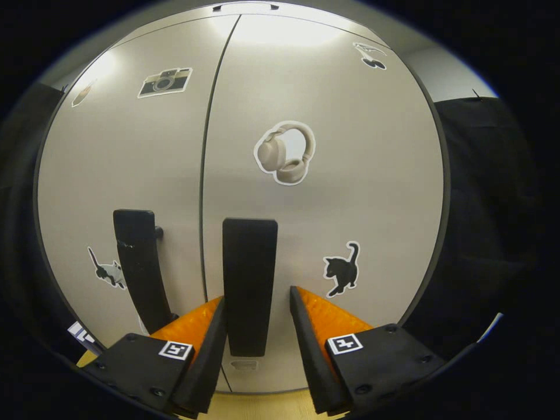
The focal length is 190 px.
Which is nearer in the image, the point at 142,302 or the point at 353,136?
the point at 142,302

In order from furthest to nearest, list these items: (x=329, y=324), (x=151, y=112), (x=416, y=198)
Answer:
1. (x=416, y=198)
2. (x=151, y=112)
3. (x=329, y=324)

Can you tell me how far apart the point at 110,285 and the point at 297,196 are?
0.222 meters

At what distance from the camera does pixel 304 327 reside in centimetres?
8.4

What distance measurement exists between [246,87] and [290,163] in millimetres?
88

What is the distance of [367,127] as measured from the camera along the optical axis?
14.5 centimetres

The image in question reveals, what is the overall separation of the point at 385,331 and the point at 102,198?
0.242 m

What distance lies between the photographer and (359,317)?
0.562ft

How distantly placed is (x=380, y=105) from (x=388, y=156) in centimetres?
6.5

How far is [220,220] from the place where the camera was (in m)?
0.135

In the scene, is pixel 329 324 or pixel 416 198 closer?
pixel 329 324

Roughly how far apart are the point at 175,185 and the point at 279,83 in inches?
5.33

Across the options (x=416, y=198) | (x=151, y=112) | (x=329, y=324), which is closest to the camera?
(x=329, y=324)

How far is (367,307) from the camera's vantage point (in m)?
0.171

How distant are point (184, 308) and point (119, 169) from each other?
0.526 feet

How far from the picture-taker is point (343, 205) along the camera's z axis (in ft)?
0.491

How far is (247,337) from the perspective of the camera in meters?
0.117

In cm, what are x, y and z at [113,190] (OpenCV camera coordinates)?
(-14.9, -2.2, 11.8)

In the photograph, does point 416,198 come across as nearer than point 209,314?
No

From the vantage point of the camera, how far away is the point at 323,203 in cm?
14.7

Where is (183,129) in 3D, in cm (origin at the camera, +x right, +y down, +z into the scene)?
(-7.6, -7.5, 12.4)

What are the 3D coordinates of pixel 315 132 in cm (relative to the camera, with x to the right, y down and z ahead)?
(3.1, -7.1, 14.0)

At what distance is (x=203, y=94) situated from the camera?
4.81 inches
